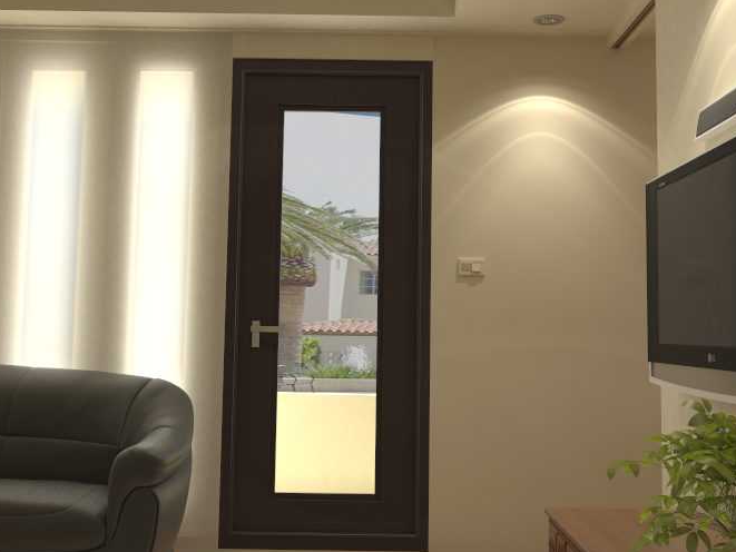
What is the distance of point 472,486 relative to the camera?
4829 millimetres

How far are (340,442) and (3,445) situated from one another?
5.09 ft

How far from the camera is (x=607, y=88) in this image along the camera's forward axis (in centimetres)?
493

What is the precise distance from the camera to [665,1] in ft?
12.8

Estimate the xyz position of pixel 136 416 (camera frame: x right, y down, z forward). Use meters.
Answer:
(-1.04, 0.63, 4.46)

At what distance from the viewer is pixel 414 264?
193 inches

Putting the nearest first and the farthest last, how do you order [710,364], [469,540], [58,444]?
[710,364] → [58,444] → [469,540]

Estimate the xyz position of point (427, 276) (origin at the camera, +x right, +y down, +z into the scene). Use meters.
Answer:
(0.29, 0.00, 4.89)

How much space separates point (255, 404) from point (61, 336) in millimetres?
1004

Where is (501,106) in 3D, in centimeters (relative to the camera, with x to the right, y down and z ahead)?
(67, -86, 493)

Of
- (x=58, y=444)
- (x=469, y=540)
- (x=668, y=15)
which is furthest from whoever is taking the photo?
(x=469, y=540)

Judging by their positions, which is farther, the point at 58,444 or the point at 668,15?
the point at 58,444

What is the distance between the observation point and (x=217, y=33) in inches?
194

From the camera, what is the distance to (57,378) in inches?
178

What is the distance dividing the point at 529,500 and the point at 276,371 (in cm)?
138

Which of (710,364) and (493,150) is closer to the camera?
(710,364)

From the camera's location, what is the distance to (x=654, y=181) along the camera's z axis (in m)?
3.64

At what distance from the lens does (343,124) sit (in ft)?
16.4

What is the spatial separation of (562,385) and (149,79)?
2.56 metres

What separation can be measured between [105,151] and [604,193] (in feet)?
8.19

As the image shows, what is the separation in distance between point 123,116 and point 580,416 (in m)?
2.71

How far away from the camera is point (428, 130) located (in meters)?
4.93
